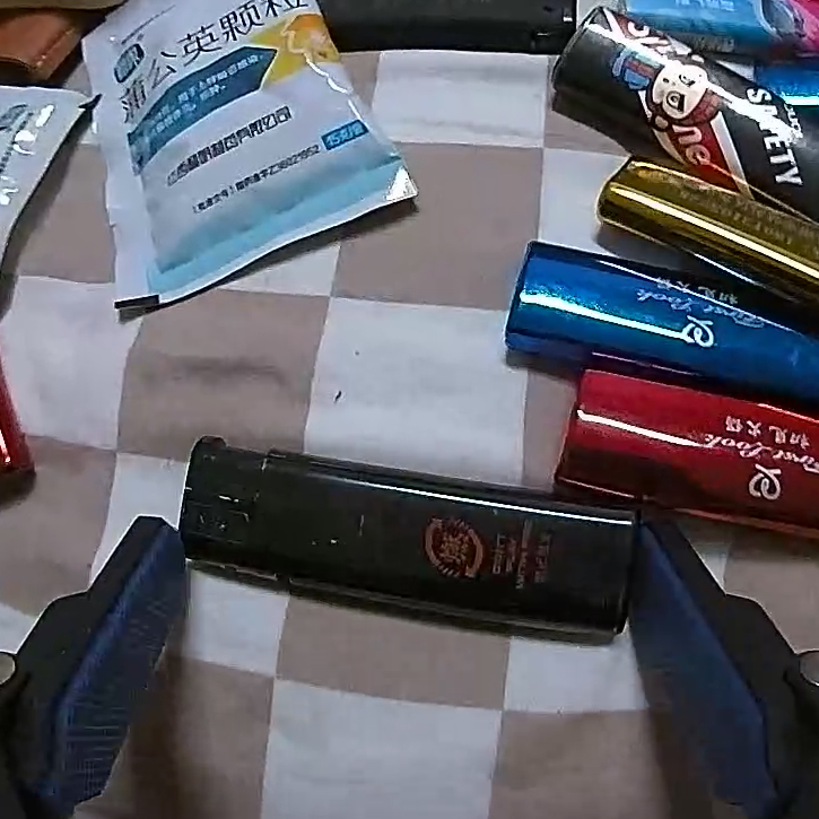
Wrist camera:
<question>How far does the black lighter at pixel <414, 541> lie from the point of view of this shot (inches)? Just the number.</question>
<answer>4.3</answer>
<question>How broad is the black lighter at pixel <414, 541> (inches)? Just the number.</question>
<answer>0.9</answer>
